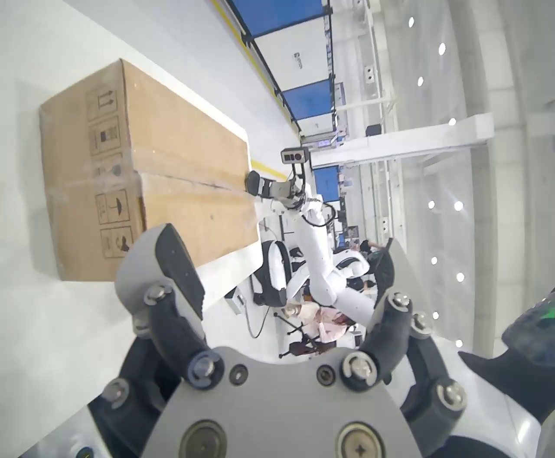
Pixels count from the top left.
Input: Please estimate how far point 380,44 lies from point 469,161. (Unit: m) A rough figure will do.
Output: 3.7
Input: Please estimate how far point 498,114 lies from point 317,34. (Unit: m) A rough figure will do.
Output: 3.8
Input: Please estimate how far point 478,64 lies from point 239,298. (Unit: m) A rough figure will do.
Output: 5.9
